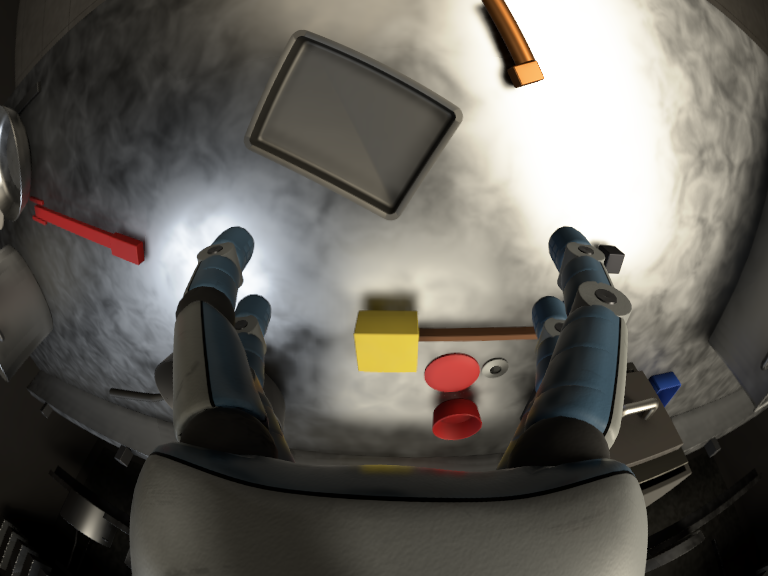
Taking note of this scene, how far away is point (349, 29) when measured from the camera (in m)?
0.229

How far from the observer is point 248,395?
0.172 ft

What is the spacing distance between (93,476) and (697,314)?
3699mm

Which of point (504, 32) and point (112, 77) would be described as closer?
point (504, 32)

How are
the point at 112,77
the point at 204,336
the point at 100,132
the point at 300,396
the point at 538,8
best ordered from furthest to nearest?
the point at 300,396, the point at 100,132, the point at 112,77, the point at 538,8, the point at 204,336

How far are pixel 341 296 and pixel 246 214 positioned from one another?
0.535 ft

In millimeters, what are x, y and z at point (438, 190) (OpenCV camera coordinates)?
(60, -107, 320)

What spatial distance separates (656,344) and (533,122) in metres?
0.499

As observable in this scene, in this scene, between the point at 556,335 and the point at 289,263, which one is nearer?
the point at 556,335

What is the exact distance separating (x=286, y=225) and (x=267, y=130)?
0.381ft

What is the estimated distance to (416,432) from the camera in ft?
1.882

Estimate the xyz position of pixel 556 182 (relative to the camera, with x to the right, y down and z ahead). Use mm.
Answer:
(199, -122, 301)

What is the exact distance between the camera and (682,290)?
1.177 ft

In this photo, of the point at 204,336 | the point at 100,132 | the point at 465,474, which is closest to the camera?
the point at 465,474

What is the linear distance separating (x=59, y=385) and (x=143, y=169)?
48.38 inches

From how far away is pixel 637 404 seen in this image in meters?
0.306

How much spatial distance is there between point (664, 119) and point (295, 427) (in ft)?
2.750

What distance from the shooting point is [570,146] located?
0.276 meters

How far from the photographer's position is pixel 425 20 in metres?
0.220

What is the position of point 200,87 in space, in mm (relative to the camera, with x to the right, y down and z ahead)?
(-214, -233, 258)

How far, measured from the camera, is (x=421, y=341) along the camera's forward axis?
41.1 cm

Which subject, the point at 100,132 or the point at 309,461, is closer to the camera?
the point at 100,132

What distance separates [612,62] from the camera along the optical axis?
0.692 ft
